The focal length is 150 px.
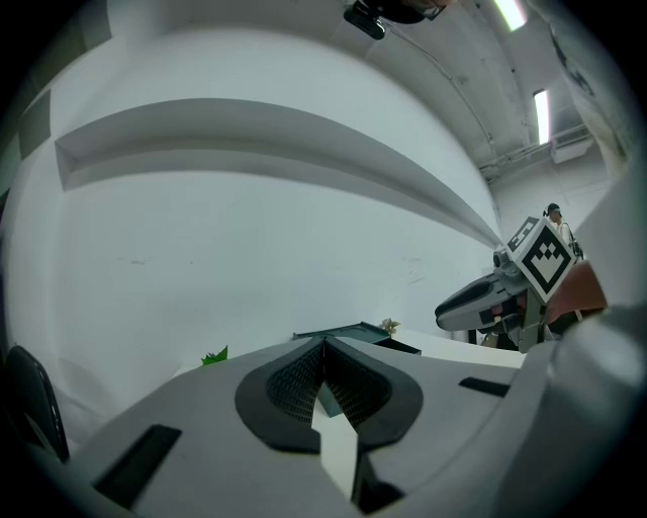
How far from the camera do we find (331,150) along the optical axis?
0.528 metres

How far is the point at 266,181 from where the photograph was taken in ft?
1.469

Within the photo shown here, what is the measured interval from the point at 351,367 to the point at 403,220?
78.7cm

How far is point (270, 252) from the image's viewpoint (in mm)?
429

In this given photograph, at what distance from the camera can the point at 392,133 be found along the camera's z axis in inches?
20.88

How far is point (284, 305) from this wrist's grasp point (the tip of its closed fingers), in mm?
345

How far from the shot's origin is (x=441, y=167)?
71.0 centimetres

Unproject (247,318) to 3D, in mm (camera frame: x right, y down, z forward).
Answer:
(-206, 159, 379)

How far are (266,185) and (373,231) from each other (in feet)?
1.434

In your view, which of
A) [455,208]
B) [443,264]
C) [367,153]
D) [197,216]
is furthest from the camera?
[455,208]

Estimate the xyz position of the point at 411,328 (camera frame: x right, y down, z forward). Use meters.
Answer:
(0.433, 0.330, 0.640)

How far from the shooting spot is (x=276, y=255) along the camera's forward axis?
43.5cm

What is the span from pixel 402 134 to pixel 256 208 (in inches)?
30.41

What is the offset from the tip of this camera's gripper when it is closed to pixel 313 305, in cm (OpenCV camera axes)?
(-3.5, 8.6, 35.0)

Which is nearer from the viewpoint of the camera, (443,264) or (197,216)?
(197,216)

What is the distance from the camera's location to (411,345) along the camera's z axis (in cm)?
46.1

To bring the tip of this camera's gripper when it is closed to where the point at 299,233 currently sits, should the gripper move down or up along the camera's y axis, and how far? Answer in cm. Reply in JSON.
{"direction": "up", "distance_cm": 13.9}

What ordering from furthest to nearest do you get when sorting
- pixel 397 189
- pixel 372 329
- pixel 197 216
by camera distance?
pixel 397 189 → pixel 372 329 → pixel 197 216

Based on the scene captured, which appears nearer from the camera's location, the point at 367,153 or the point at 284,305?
the point at 284,305

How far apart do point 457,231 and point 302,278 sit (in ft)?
4.495

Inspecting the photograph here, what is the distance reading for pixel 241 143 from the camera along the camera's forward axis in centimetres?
42.3

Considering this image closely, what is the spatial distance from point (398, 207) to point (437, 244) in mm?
398

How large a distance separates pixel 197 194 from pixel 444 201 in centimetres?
137.5

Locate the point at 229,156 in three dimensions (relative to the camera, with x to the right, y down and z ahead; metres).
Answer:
(-0.308, -0.347, 0.404)

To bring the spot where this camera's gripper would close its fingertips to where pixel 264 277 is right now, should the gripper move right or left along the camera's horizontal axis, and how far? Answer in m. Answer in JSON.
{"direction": "left", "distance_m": 0.172}

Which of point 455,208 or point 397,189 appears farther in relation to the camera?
point 455,208

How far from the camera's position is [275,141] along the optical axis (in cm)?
46.1
